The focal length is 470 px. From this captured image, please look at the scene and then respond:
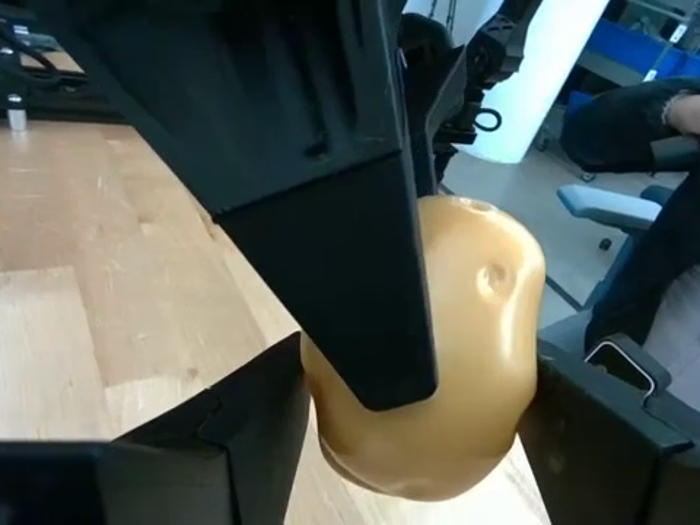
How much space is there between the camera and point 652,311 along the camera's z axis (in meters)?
0.933

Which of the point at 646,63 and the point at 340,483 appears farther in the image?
the point at 646,63

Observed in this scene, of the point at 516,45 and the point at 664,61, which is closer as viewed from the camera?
the point at 516,45

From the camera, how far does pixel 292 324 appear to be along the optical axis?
319 mm

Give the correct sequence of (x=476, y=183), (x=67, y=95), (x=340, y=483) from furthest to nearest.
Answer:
(x=476, y=183) → (x=67, y=95) → (x=340, y=483)

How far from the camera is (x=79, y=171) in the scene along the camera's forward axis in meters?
0.382

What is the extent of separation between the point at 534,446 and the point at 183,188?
378mm

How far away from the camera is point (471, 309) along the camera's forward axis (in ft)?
0.264

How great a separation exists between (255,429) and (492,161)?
3381 mm

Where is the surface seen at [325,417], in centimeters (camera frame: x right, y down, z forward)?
(-0.4, 2.9, 8.8)

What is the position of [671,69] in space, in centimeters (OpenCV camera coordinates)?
(201.0, -120.7, 287.4)

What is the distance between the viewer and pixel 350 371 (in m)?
0.075

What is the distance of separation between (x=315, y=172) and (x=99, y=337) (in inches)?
9.92

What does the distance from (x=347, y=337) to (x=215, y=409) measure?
21 millimetres

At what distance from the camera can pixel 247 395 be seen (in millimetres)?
71

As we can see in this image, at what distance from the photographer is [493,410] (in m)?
0.081

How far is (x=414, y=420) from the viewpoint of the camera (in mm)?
81

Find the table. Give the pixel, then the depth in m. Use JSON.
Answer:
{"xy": [53, 292], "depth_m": 0.281}
